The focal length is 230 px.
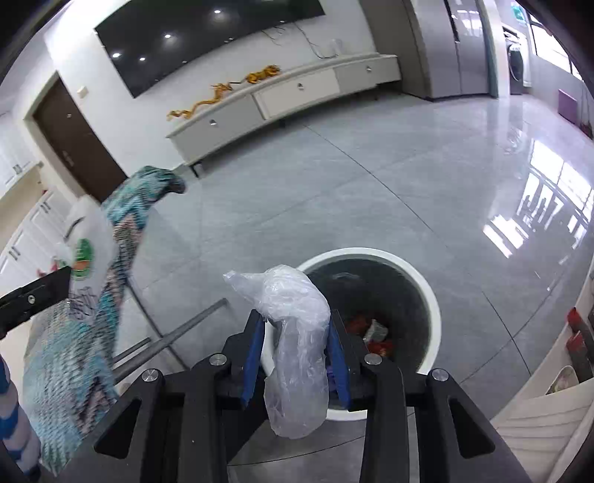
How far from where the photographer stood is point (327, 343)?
105 millimetres

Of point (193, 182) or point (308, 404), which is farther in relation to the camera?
point (193, 182)

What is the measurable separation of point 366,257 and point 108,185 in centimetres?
294.4

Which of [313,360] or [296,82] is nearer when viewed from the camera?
[313,360]

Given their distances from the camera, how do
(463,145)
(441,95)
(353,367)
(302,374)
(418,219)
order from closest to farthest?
(353,367) → (302,374) → (418,219) → (463,145) → (441,95)

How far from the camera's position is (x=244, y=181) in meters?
1.181

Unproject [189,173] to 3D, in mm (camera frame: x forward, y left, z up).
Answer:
(1600, 823, 678)

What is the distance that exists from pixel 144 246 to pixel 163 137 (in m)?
0.923

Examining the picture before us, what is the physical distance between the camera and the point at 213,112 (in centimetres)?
119.1

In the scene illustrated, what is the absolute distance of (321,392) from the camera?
0.320ft

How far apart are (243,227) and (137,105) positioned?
1434mm

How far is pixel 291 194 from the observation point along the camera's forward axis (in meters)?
0.953

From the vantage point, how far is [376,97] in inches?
55.54

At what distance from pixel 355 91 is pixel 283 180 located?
1.037 m

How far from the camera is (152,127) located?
1318mm

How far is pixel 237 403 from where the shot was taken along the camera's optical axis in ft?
0.205

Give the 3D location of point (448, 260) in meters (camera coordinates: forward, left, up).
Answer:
(0.542, -0.440, -0.005)
